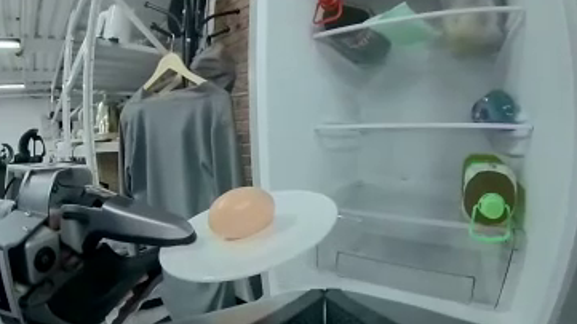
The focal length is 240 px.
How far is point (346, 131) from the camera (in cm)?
65.3
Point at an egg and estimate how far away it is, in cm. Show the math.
Location: (245, 209)
Endpoints: (209, 226), (272, 198)
Span in pixels = sqrt((272 - 209)^2 + (226 - 198)^2) = 69 px
Actual span ≈ 5.5 cm
Depth = focal length * actual span / span in pixels = 240 * 5.5 / 69 = 19.1 cm
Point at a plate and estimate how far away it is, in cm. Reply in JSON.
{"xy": [290, 235], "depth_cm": 17.7}
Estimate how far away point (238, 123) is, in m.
0.663
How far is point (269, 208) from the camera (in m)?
0.192
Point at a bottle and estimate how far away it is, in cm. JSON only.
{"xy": [365, 45], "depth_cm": 54.8}
